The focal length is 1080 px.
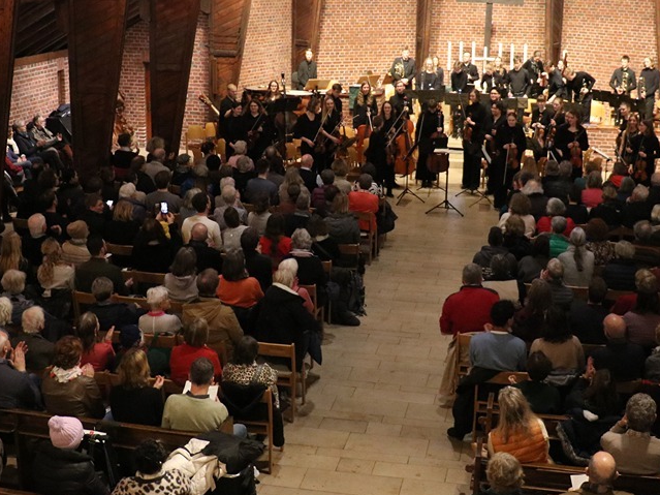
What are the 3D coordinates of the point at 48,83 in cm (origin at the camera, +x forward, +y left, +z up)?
(1985, 516, 301)

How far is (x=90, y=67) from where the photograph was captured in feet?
50.9

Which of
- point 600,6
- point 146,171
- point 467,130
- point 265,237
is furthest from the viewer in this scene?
point 600,6

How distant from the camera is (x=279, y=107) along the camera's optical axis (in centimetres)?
1787

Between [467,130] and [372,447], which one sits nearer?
[372,447]

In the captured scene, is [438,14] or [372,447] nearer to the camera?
[372,447]

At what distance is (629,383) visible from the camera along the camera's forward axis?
767 centimetres

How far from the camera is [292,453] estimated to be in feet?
28.2

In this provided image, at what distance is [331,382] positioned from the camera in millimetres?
10014

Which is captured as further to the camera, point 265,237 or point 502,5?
point 502,5

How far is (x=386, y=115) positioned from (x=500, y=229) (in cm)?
615

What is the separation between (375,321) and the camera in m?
11.7

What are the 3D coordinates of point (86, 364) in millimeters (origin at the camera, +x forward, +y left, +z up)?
(7761, 1732, -828)

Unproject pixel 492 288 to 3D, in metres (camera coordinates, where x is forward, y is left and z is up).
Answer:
(9.90, -1.48, -0.38)

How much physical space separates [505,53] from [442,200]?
33.5 ft

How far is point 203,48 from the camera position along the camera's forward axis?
20791mm

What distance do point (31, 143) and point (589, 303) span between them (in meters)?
10.5

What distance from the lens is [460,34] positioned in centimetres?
2603

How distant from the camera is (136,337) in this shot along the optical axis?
8.55m

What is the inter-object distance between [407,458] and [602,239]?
3376 millimetres

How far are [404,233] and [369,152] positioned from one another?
6.48 feet

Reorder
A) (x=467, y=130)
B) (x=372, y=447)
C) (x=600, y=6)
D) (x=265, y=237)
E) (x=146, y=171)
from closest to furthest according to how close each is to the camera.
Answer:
(x=372, y=447) < (x=265, y=237) < (x=146, y=171) < (x=467, y=130) < (x=600, y=6)

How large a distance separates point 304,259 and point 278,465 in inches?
93.6
